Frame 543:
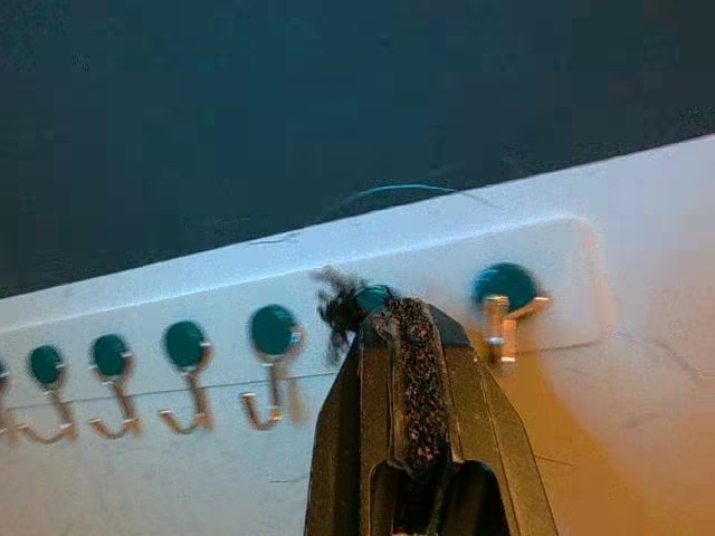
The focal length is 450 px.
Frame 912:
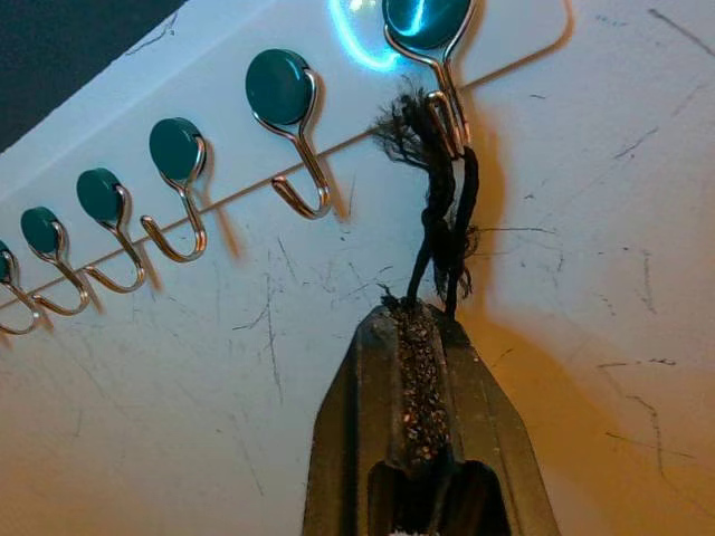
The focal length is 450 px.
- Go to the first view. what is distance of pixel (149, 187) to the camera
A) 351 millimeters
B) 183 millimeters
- B)
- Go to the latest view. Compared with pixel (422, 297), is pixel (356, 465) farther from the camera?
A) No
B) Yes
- A)
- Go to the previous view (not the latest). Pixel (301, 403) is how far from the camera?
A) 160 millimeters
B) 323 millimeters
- A)
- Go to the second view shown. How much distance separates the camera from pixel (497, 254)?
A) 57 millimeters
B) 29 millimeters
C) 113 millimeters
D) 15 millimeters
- C)
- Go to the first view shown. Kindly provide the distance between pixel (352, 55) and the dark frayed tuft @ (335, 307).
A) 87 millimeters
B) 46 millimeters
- A)
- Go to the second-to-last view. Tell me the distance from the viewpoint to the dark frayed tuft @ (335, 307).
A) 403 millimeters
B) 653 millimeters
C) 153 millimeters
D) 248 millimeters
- C)
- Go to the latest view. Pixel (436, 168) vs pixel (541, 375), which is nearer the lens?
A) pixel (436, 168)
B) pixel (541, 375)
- A)
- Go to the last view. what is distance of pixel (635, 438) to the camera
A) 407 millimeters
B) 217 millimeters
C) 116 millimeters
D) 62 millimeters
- C)
